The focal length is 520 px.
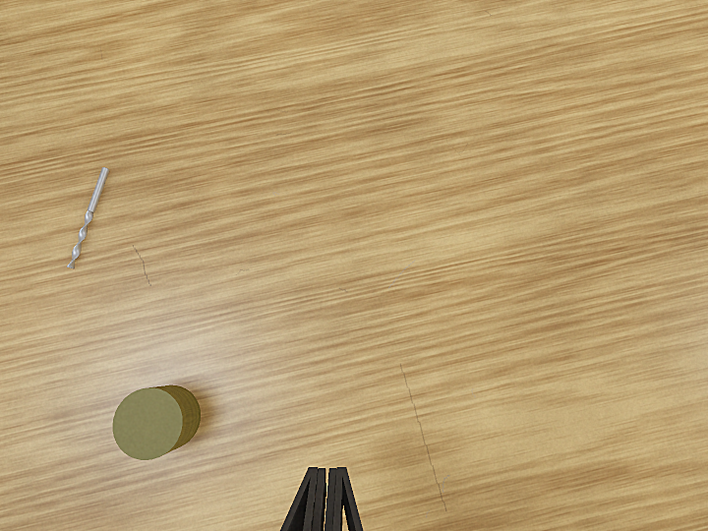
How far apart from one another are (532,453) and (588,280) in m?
0.084

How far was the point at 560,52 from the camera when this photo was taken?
0.267 m

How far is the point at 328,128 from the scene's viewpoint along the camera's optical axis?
0.259 m

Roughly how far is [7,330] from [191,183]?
10.9 cm

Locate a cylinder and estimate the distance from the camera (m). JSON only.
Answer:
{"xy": [155, 421], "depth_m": 0.208}

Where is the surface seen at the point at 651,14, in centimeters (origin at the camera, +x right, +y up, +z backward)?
(15.7, 13.2, -27.2)

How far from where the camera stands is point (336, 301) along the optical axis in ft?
0.797

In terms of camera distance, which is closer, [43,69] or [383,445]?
[383,445]

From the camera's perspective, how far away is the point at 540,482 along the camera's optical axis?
22.8 cm

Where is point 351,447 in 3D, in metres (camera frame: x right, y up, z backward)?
(-0.001, -0.082, -0.231)

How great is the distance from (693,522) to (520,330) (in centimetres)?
10.9

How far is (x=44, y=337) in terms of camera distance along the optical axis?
239 mm

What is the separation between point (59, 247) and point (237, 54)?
5.13 inches

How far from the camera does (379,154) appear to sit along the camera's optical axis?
0.257 meters

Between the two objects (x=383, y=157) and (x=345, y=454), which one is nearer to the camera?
(x=345, y=454)

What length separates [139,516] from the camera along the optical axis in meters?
0.225

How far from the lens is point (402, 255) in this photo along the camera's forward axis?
0.811 ft
